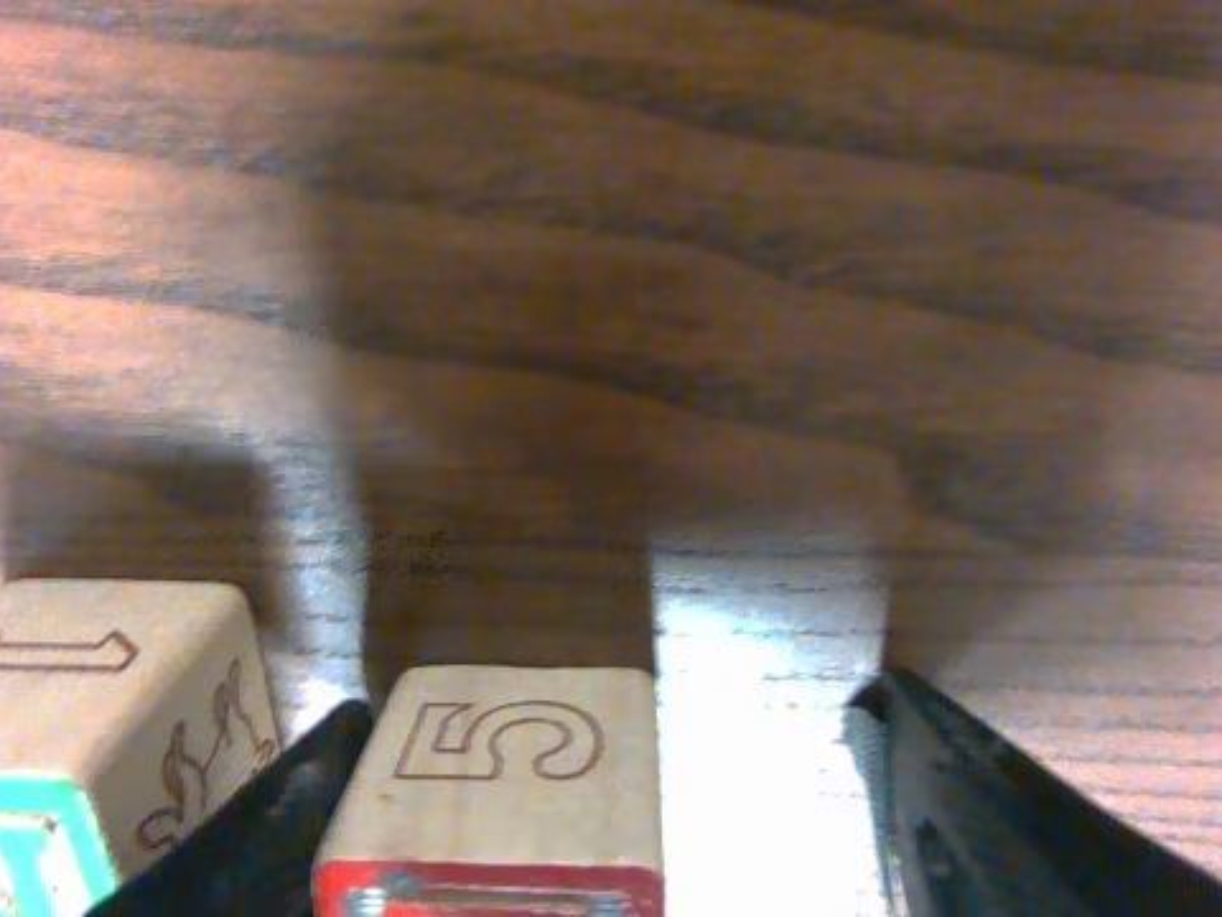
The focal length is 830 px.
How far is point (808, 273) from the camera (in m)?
0.078
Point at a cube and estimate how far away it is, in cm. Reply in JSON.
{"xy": [500, 806], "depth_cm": 7.5}
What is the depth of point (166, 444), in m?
0.088
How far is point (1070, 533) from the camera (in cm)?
8.7
